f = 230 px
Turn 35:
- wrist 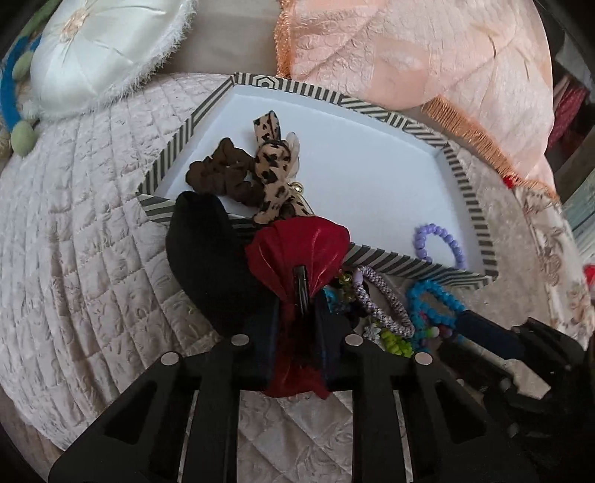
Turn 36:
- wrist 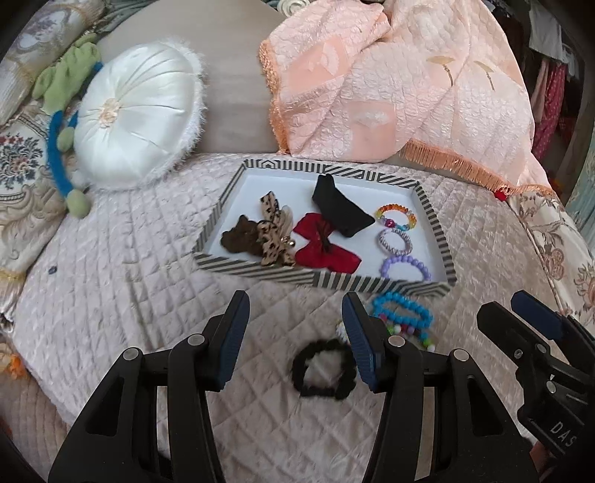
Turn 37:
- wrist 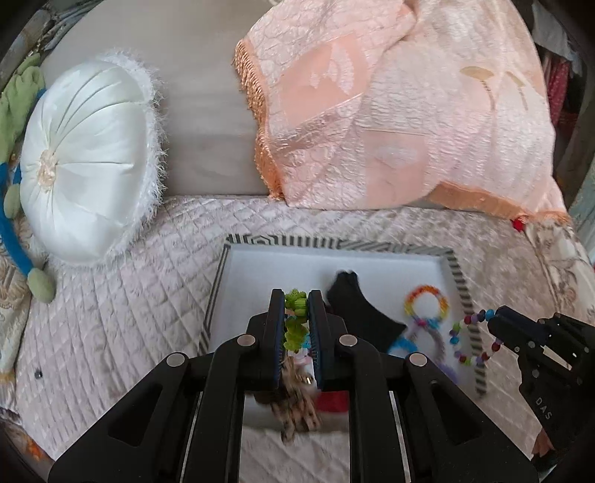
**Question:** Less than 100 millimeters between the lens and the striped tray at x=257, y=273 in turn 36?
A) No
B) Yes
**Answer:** A)

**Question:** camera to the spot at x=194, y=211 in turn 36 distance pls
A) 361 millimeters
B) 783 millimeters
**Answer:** A)

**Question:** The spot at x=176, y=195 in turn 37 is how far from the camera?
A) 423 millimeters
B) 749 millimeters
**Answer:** A)

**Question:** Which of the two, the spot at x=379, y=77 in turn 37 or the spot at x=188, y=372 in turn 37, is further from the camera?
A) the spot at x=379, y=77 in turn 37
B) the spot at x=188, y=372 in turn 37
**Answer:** A)

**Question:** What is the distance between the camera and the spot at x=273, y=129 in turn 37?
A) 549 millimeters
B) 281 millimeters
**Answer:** B)

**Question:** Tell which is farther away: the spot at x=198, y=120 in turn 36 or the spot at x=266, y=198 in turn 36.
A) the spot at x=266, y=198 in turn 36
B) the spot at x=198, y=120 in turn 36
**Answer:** B)

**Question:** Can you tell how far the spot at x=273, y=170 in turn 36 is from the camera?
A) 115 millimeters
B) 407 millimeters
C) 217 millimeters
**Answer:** B)

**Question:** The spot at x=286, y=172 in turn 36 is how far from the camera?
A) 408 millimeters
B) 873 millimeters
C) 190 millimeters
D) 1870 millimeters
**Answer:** A)

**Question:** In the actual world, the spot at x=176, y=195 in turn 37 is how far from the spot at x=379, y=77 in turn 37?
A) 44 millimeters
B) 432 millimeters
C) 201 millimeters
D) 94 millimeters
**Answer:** B)

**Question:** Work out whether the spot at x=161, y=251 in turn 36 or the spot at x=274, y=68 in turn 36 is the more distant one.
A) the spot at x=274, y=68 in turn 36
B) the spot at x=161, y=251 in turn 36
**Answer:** A)

